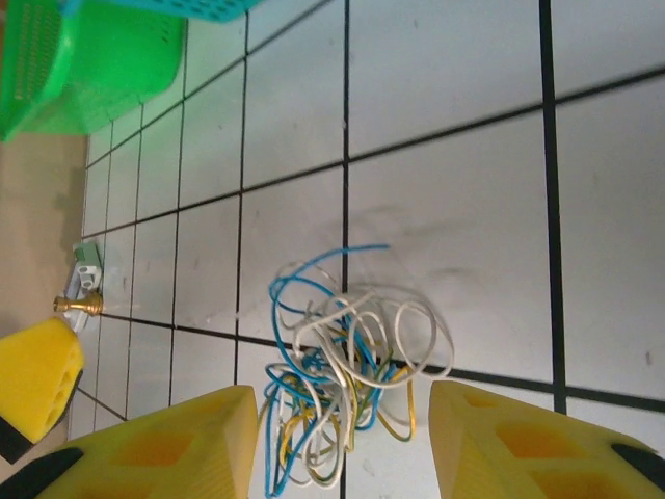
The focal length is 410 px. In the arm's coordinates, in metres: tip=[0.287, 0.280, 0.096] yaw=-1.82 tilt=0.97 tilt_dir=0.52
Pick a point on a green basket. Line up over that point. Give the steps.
Green basket: at (84, 68)
Spot straight below the gripper: (504, 371)
Error right in the picture ≈ -0.268 m
Error up in the picture ≈ 0.218 m
Picture right, in the arm's axes = (cos(yaw), sin(yaw)) = (cos(-1.82), sin(-1.82)) = (-0.247, -0.969)
Picture up, in the arm's axes = (-sin(yaw), cos(yaw)) = (0.969, -0.247)
Move = error right * picture right + error up * picture up = -0.268 * (-0.247, -0.969) + 0.218 * (0.969, -0.247) = (0.277, 0.206) m
New position = tip + move = (0.287, 0.280) + (0.277, 0.206) = (0.564, 0.486) m
Length of the move = sqrt(0.277^2 + 0.206^2) = 0.345 m
Lined up before moving (within 0.02 m)? 0.345 >= 0.02, so no
